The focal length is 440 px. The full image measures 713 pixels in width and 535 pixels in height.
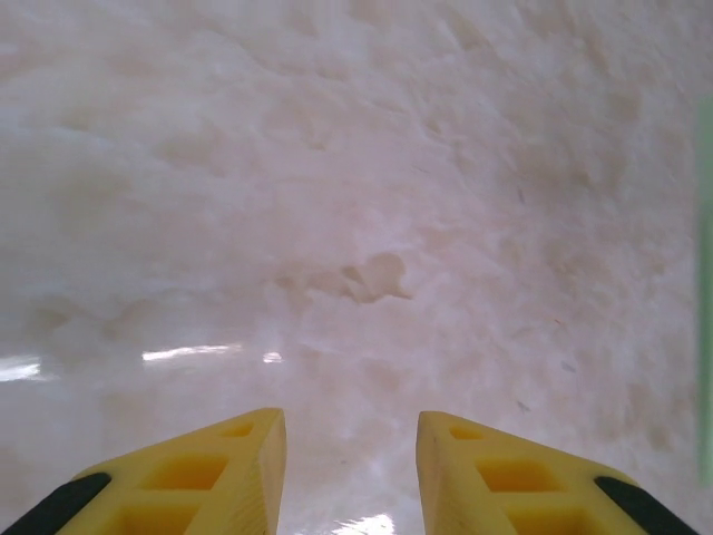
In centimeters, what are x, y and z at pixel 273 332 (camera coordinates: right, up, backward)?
(-3.5, -2.9, -20.5)

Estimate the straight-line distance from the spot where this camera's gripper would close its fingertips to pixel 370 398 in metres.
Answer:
0.13

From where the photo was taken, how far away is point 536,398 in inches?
11.05

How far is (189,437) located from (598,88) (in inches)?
17.21

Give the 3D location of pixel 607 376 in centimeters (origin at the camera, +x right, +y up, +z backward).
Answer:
(19.0, -7.7, -32.0)

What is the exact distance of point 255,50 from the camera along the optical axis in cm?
22.4

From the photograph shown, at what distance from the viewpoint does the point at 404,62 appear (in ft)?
0.90

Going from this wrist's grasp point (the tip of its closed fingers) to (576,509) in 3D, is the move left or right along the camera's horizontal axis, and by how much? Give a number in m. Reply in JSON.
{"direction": "right", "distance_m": 0.030}

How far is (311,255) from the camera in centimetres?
22.1

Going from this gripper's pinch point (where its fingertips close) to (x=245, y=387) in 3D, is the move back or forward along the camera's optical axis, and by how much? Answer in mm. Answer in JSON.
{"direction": "forward", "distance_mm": 101}

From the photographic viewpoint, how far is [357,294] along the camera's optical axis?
230 mm

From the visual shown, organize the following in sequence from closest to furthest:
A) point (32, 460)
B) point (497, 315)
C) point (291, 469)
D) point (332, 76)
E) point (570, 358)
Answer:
point (32, 460) → point (291, 469) → point (332, 76) → point (497, 315) → point (570, 358)

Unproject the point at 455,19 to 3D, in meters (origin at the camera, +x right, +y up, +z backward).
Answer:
(0.074, 0.176, -0.304)

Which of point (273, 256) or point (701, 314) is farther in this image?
point (701, 314)

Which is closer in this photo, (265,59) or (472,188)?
(265,59)

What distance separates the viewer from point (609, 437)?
1.016ft

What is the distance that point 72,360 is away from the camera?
166 mm

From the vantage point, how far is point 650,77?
17.04 inches

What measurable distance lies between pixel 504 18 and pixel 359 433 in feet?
1.04

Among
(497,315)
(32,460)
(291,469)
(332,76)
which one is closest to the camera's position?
(32,460)

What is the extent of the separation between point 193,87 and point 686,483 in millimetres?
449

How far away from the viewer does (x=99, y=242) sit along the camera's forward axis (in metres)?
0.18

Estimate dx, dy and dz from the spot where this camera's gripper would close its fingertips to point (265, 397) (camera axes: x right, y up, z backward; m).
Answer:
(-0.039, -0.023, -0.104)

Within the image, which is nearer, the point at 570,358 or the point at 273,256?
the point at 273,256

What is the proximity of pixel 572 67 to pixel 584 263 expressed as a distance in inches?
6.73

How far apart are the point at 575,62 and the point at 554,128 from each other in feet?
0.27

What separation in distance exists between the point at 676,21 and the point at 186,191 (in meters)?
0.58
